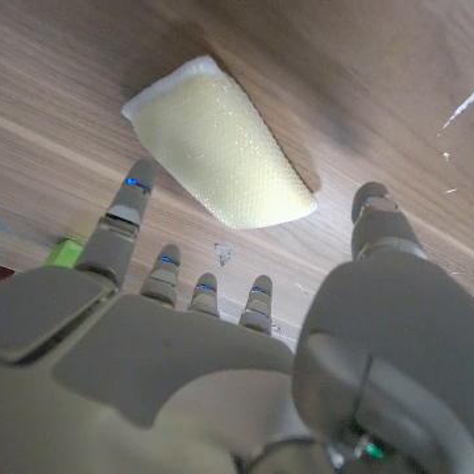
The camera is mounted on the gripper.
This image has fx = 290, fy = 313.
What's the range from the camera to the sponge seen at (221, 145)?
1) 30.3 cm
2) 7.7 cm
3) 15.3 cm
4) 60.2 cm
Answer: 3
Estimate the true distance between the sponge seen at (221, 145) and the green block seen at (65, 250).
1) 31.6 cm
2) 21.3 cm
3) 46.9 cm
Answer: 1
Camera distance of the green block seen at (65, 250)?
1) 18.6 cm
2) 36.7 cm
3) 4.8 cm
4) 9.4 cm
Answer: 2
